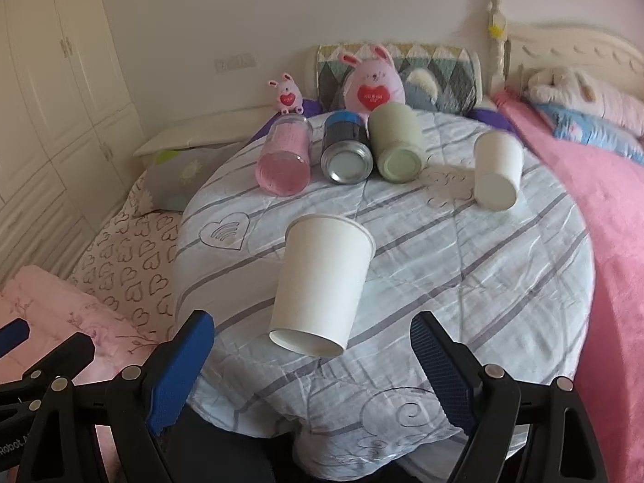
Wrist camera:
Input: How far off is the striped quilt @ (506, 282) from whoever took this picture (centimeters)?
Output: 20.1cm
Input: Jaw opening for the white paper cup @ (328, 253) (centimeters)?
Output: 5.6cm
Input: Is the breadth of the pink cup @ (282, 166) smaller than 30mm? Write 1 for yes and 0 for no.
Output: 0
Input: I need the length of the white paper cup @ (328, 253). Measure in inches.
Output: 4.1in
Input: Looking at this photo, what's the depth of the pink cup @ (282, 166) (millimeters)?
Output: 322mm
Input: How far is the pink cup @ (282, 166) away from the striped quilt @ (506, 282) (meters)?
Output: 0.265m
